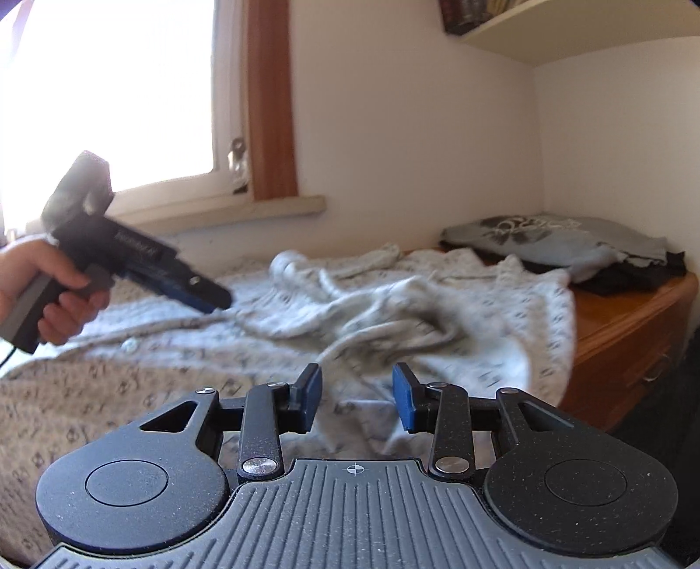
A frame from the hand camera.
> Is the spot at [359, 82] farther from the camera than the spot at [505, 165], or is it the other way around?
The spot at [505, 165] is further away.
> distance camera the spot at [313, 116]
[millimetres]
478 mm, roughly.
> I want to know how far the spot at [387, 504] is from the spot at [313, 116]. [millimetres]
My estimate is 546 mm.
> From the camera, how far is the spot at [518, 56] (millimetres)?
About 532 mm from the camera.
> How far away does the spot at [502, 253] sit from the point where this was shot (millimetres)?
The camera is 436 mm from the spot at [502, 253].
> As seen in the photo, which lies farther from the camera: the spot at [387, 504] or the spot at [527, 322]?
That would be the spot at [527, 322].
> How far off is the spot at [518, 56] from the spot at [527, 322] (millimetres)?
It comes to 686 mm.
